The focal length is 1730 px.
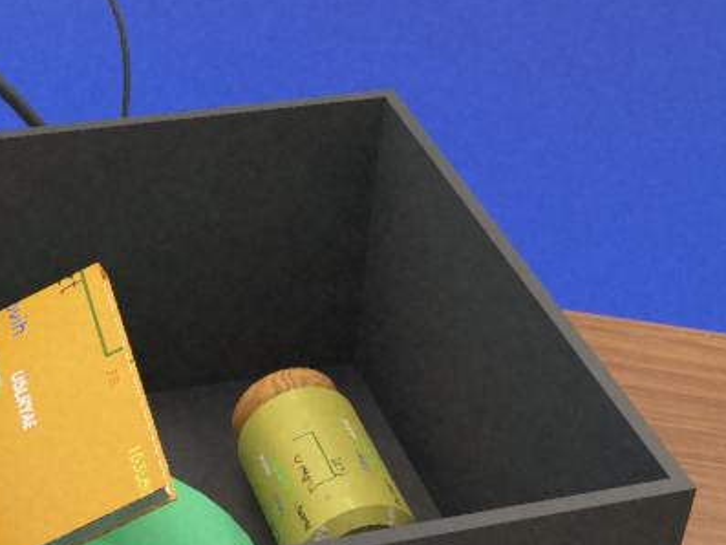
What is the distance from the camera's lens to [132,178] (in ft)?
2.721

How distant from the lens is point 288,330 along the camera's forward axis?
0.920 m

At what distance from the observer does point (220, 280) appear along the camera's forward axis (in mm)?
885

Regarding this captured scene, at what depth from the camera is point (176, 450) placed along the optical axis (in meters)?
0.877

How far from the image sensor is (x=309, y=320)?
3.025 ft

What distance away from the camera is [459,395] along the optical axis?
2.678 ft

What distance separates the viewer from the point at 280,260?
0.891 metres

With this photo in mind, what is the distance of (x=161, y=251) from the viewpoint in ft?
2.824
